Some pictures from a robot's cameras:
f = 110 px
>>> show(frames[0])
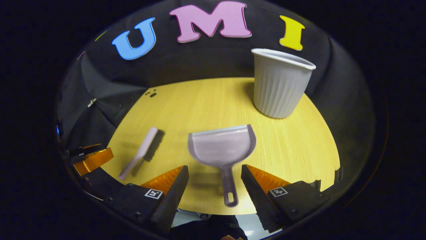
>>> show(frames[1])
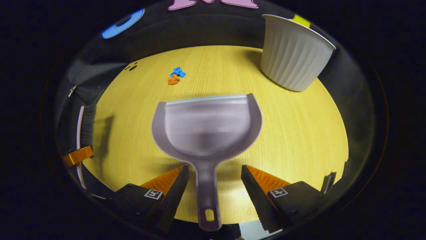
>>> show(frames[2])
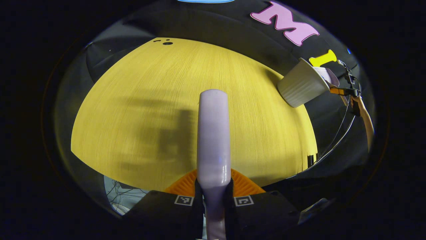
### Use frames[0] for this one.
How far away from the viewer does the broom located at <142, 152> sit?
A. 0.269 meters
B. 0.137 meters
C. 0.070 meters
A

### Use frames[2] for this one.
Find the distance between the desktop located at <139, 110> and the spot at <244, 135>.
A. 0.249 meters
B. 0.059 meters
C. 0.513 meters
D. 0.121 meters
A

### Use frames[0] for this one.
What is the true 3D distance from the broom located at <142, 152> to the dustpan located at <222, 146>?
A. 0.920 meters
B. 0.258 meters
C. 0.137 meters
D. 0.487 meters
B

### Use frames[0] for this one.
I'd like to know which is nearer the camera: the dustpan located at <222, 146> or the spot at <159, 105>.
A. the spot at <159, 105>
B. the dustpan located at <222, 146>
B

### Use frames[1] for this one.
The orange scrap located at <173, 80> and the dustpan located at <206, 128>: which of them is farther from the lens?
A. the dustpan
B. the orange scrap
B

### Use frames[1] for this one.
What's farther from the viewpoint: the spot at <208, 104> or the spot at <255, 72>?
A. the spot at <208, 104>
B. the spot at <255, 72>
B

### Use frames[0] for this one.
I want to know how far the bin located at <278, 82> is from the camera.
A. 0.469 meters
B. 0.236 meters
B

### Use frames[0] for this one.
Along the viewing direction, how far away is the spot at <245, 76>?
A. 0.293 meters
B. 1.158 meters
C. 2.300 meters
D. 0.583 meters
D

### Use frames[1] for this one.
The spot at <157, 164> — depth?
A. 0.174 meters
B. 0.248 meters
A

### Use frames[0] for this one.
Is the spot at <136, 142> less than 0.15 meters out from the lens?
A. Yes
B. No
B

